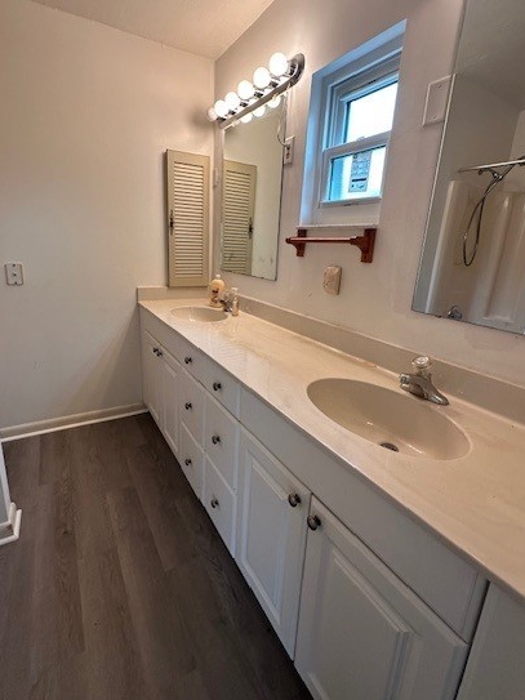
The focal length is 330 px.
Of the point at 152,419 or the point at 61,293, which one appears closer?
the point at 61,293

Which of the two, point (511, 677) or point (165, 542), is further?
point (165, 542)

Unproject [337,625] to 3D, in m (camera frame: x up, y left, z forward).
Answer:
(-0.60, -0.16, 0.77)

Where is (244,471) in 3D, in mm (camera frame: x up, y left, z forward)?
(-386, 60, 1090)

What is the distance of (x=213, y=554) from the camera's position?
4.42 feet

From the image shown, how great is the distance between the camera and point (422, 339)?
1066mm

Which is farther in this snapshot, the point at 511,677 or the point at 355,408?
the point at 355,408

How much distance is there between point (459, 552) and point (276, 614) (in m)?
0.74

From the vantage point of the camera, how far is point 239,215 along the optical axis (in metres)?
1.90

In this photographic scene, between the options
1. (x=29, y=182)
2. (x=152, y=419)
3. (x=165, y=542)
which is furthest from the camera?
(x=152, y=419)

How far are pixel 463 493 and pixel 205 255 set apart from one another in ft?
6.55

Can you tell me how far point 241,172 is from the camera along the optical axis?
1.84m

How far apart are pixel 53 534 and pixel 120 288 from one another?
133cm

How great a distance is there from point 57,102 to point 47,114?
8 centimetres

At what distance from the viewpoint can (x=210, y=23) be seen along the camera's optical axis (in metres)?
1.57

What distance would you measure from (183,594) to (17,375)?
153 cm

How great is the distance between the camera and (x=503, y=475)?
2.21ft

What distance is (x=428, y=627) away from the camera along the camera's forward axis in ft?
1.88

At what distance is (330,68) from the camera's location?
1230 mm

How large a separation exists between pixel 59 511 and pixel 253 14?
2510 millimetres

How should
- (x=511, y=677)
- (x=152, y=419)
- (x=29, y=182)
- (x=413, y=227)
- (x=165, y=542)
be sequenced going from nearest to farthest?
(x=511, y=677), (x=413, y=227), (x=165, y=542), (x=29, y=182), (x=152, y=419)

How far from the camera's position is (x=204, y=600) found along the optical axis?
119 centimetres

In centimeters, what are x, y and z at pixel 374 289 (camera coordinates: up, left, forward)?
(22, -40, 118)
